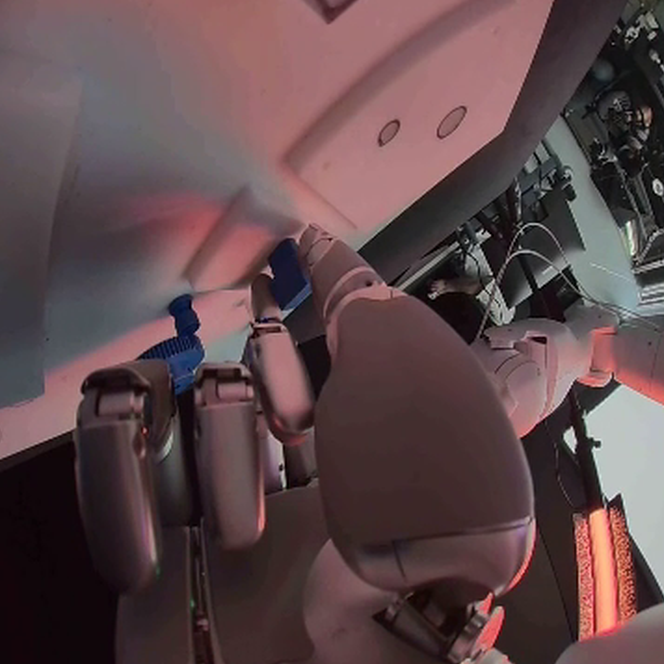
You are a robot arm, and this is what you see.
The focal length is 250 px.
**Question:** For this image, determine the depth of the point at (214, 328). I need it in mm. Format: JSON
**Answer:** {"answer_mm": 187}

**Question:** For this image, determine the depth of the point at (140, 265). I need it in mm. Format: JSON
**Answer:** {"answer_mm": 83}

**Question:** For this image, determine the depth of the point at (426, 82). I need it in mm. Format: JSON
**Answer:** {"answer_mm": 82}

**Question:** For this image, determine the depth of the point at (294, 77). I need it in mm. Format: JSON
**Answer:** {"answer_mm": 63}

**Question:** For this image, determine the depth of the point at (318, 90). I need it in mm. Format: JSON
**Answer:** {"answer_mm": 72}

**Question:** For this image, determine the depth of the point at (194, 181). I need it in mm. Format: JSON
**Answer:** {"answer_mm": 72}

